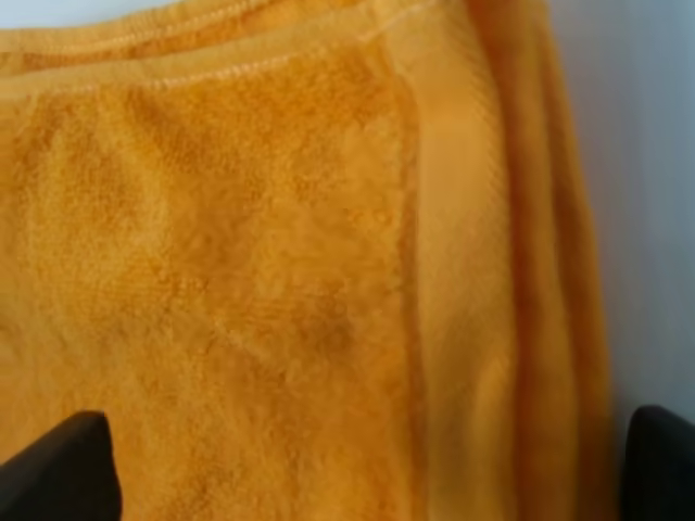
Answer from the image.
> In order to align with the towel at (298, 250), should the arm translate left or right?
Left
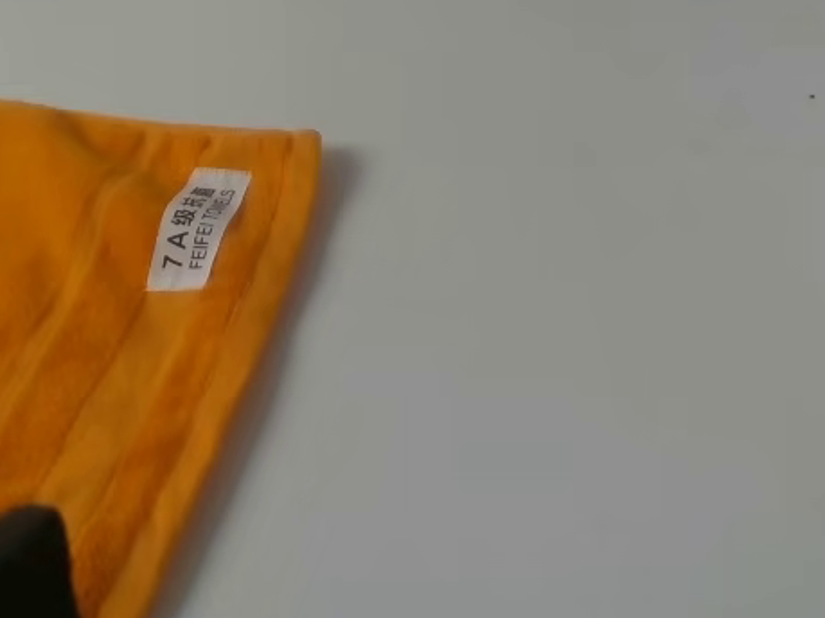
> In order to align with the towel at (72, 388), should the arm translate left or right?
Left
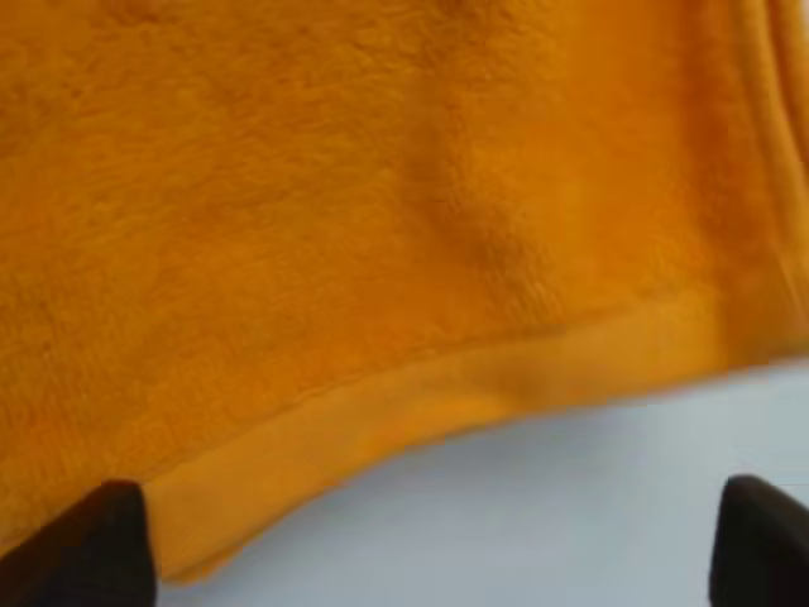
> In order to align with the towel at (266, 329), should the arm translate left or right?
Left
